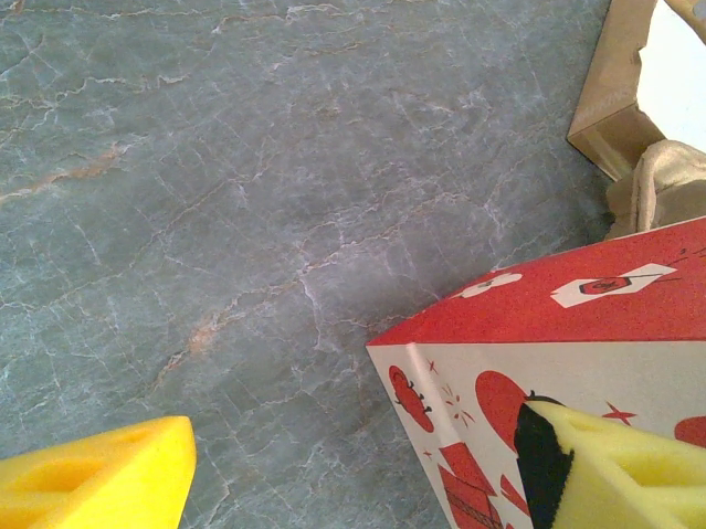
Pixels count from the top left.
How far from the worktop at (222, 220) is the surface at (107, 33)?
0.116 meters

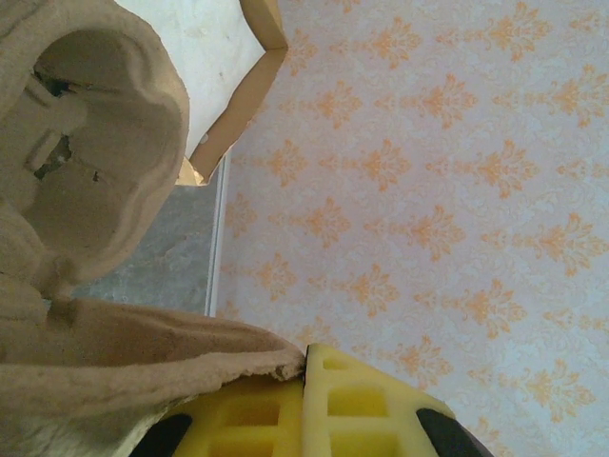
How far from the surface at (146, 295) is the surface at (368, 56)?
0.357 meters

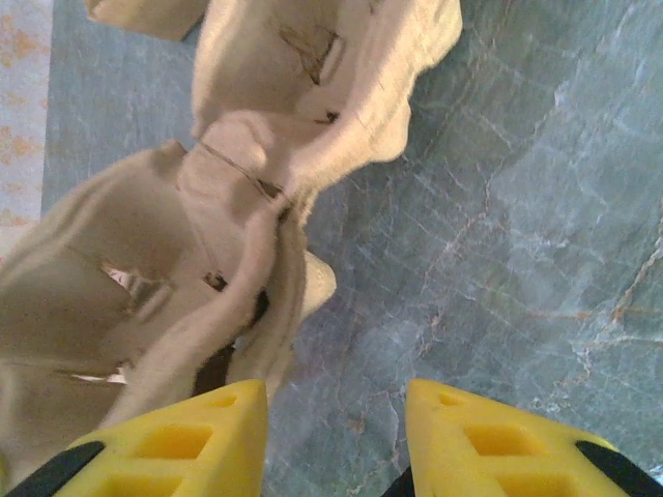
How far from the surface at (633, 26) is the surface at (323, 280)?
0.131 meters

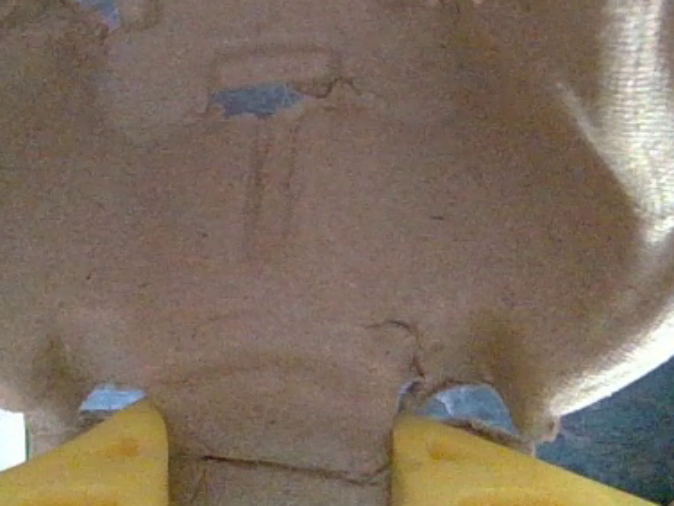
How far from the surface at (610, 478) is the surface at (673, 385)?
0.030 meters

